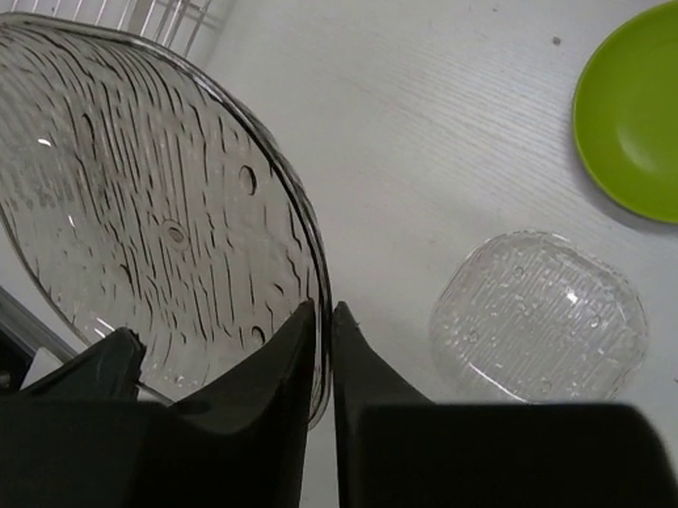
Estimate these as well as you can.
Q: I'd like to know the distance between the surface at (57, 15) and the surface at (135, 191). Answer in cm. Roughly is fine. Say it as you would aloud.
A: fifty-three centimetres
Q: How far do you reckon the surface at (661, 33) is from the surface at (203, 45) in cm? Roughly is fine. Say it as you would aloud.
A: thirty-nine centimetres
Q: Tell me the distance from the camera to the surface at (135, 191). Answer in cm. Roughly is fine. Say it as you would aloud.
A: eighteen centimetres
